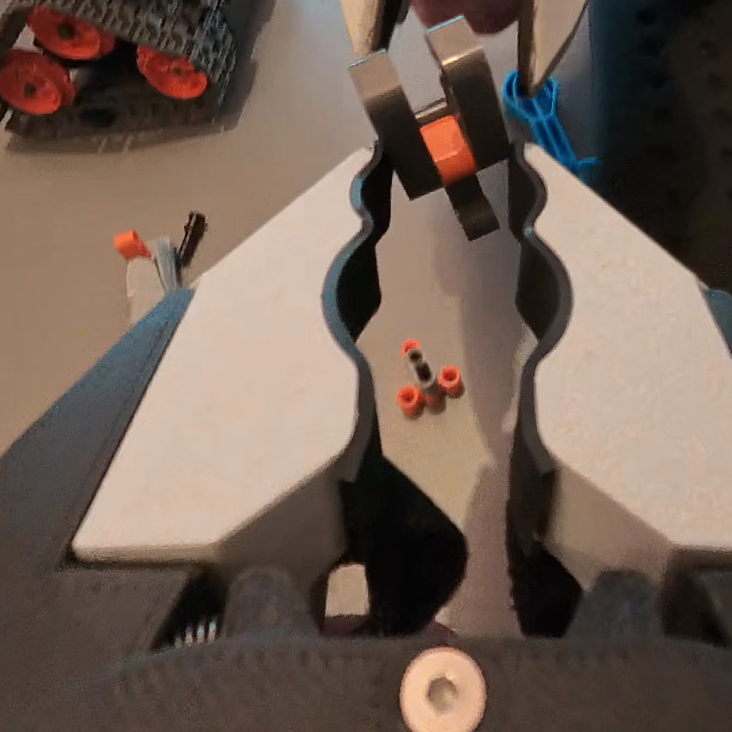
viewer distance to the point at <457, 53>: 11.3 cm
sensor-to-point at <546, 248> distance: 9.7 cm
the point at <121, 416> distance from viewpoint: 8.2 cm
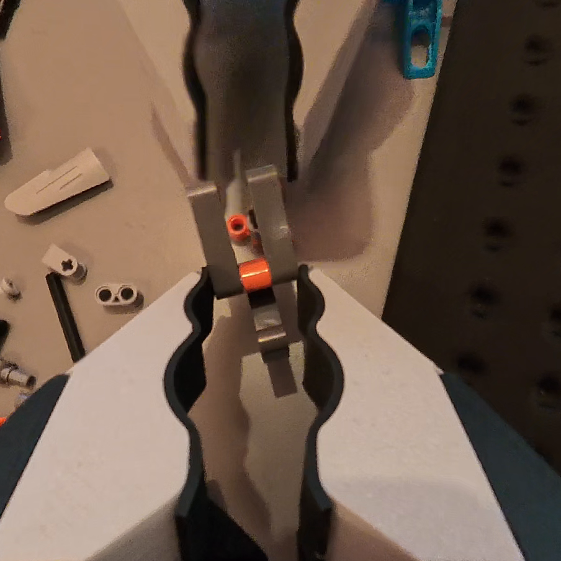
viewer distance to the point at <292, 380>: 17.0 cm
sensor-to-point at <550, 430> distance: 14.7 cm
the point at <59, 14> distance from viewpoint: 21.2 cm
